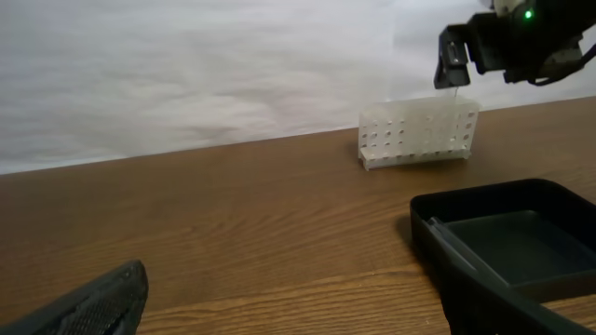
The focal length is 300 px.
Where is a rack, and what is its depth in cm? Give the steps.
Location: (420, 135)
Opposite edges: (357, 136), (476, 122)
Apparent size = √((476 - 357)² + (136 - 122)²) = 120 px
Actual size ≈ 18.6 cm
Depth = focal length × actual size / apparent size = 300 × 18.6 / 120 = 46.5 cm
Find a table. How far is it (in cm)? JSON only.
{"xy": [410, 181], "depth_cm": 45.8}
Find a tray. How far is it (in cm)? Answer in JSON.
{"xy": [507, 236], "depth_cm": 34.2}
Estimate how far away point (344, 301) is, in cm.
28.6
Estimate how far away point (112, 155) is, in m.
0.610
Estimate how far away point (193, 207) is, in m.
0.447
